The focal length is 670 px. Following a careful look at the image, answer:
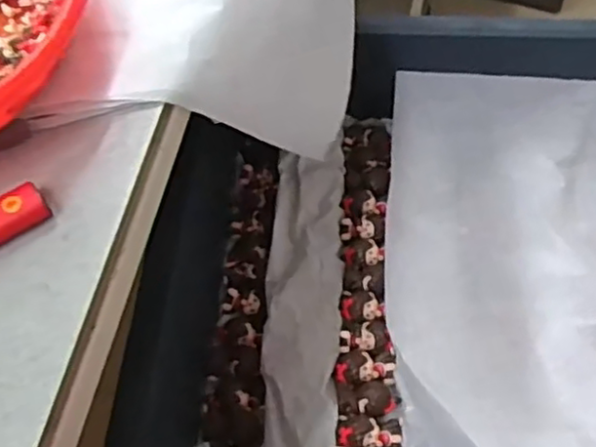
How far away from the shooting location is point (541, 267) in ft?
1.574

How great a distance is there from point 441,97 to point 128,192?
335 mm

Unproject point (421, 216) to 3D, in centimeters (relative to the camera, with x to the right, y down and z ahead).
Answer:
(9.9, -0.5, 51.5)

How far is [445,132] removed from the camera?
21.63 inches

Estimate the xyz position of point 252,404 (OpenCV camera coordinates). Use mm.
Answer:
(-30, 126, 462)

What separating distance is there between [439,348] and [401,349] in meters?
0.026

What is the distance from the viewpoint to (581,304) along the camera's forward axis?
46.2 cm

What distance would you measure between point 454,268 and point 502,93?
166 mm

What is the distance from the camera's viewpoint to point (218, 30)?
0.347m

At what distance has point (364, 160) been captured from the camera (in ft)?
1.861

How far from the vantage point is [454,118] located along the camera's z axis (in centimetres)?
55.2

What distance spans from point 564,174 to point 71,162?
37.7 centimetres

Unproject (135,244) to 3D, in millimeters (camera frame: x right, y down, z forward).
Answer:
(-70, 10, 304)

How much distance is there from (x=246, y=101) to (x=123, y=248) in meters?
0.112

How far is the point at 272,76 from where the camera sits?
0.380 m

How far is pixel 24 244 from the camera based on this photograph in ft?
0.942

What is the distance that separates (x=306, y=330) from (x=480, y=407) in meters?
0.131

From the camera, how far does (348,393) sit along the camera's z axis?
0.460 m
